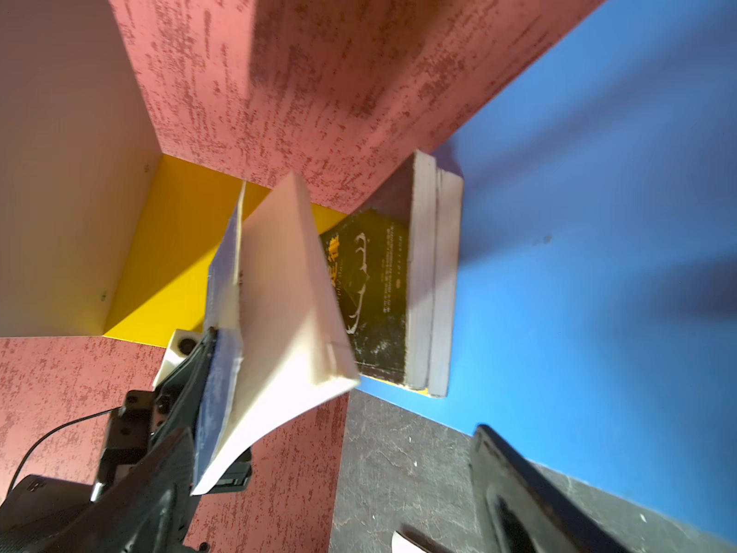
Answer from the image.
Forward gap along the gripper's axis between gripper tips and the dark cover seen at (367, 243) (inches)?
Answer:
Roughly 7.4 inches.
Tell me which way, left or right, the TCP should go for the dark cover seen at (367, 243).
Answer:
The dark cover seen at (367, 243)? right.
